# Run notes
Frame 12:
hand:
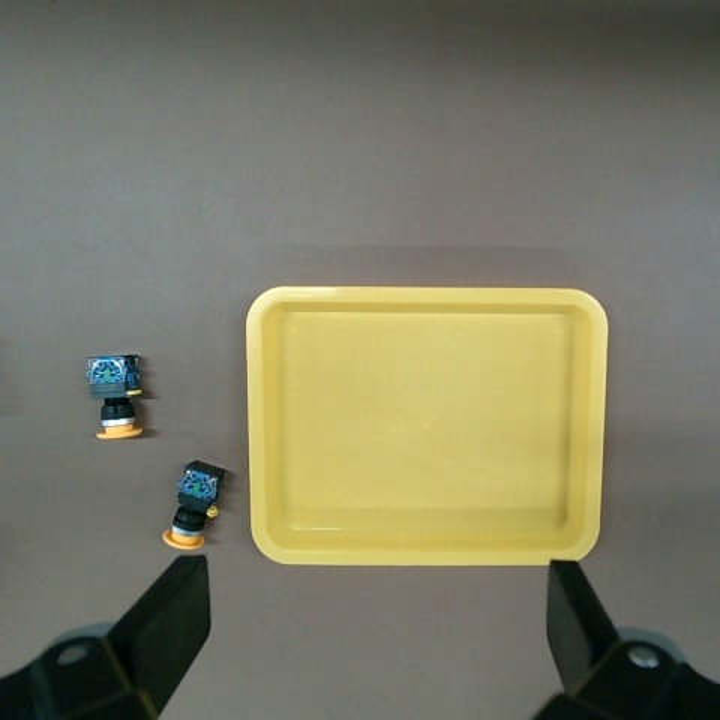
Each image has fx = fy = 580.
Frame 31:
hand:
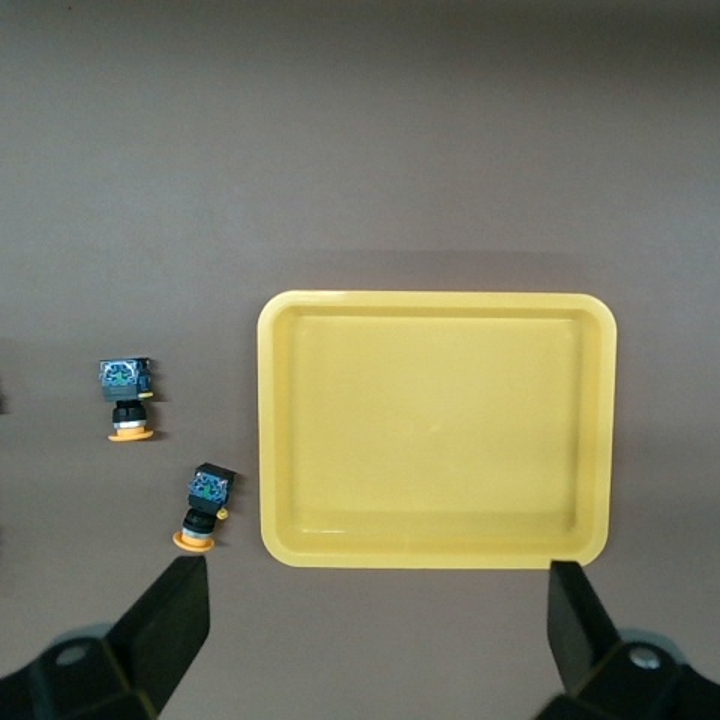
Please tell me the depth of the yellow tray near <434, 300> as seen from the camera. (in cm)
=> 54.1
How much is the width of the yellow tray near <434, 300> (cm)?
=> 33.5
